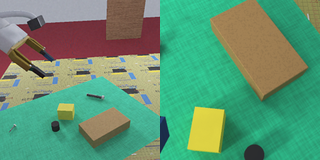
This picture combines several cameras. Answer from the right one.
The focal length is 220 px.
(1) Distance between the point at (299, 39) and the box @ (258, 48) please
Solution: 8.9 centimeters
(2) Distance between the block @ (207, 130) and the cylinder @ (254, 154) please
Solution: 6.8 centimeters
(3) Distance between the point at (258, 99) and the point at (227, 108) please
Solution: 4.8 centimeters
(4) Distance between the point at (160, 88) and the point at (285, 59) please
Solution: 19.0 centimeters
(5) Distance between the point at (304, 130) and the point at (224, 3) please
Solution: 25.1 centimeters
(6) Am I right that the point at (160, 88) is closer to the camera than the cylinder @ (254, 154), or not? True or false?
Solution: false
